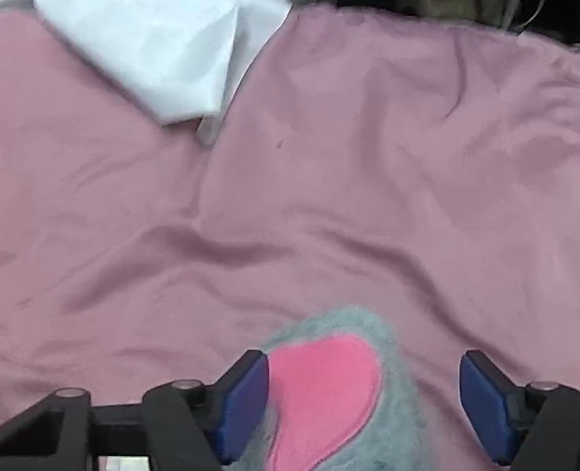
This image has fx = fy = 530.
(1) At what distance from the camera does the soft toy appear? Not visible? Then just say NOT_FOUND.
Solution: About 153 mm.
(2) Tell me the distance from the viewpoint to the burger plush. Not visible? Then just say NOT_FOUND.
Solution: NOT_FOUND
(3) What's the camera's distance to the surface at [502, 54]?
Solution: 429 mm, roughly.
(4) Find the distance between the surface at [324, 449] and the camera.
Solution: Estimated at 148 mm.
